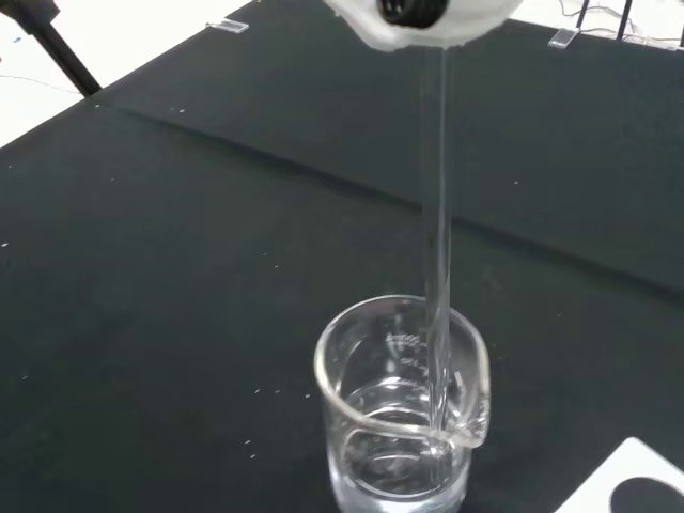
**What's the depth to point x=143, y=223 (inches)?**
18.6 in

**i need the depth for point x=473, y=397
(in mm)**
252 mm

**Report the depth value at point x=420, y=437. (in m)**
0.238 m

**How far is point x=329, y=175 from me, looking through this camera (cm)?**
50.8 cm

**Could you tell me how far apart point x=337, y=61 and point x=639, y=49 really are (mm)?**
293 mm

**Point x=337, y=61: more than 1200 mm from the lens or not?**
no

